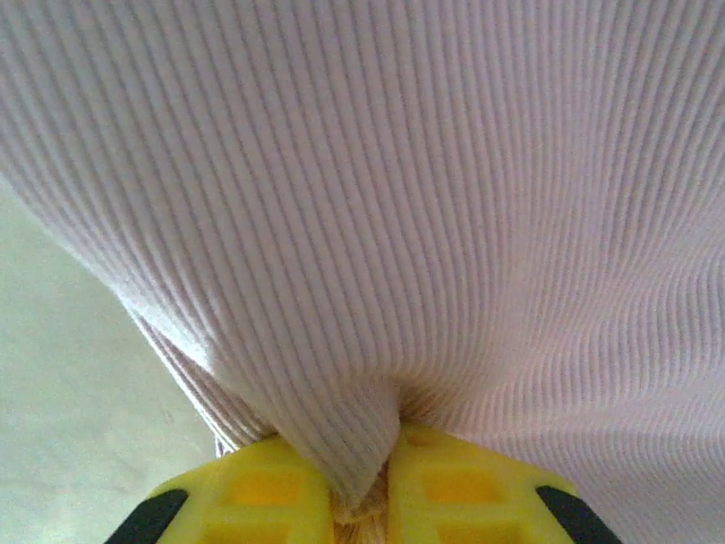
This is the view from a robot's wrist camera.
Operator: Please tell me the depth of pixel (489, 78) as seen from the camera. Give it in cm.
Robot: Depth: 6.1 cm.
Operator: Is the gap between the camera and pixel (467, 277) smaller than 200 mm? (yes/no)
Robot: yes
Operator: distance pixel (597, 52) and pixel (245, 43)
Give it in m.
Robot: Just about 0.051 m.
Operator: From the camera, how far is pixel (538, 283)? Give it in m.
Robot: Approximately 0.083 m.
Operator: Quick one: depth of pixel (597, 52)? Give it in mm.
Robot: Roughly 66 mm.
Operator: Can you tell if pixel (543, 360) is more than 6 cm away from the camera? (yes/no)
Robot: yes
